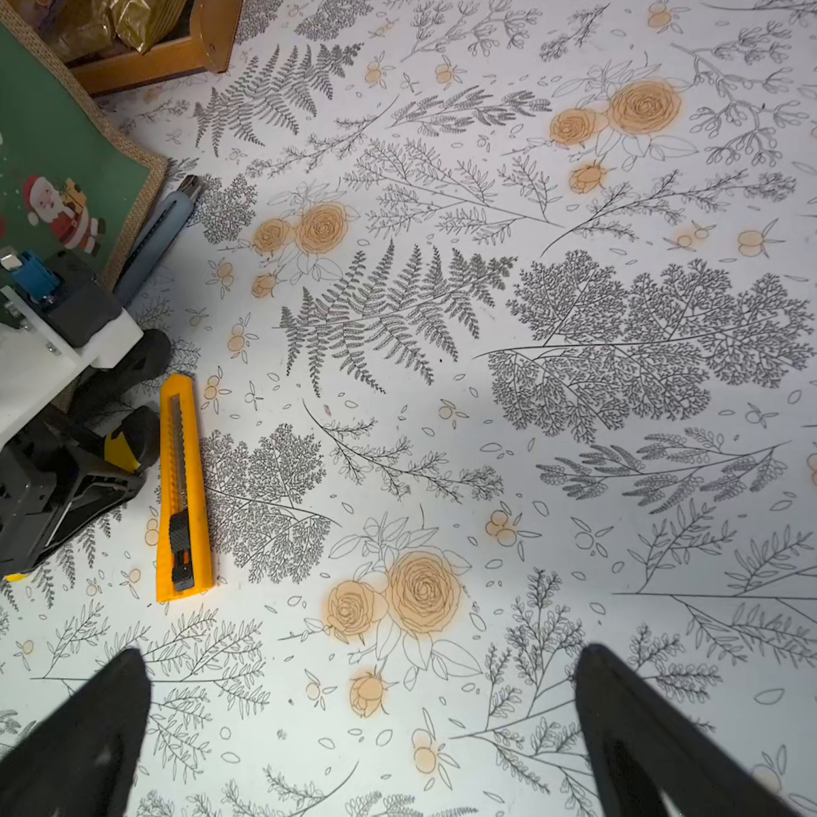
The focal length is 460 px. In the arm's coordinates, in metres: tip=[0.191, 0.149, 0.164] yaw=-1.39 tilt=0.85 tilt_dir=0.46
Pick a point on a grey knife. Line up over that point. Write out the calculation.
Grey knife: pixel (157, 235)
Where the gripper would land: (448, 622)
Offset right in the image ≈ -0.209 m
Offset up in the image ≈ 0.255 m
Image right, in the arm's axes = (cos(yaw), sin(yaw)) = (cos(-1.39), sin(-1.39)) = (0.180, -0.984)
Image up, in the arm's axes = (-sin(yaw), cos(yaw)) = (0.984, 0.180)
Move = offset right * image right + offset up * image up = -0.209 * (0.180, -0.984) + 0.255 * (0.984, 0.180) = (0.213, 0.252) m
Goal = tip + move = (0.191, 0.149) + (0.213, 0.252) = (0.404, 0.401) m
Distance to move = sqrt(0.213^2 + 0.252^2) = 0.330 m
Lined up to begin with (within 0.02 m)? 0.330 >= 0.02, so no
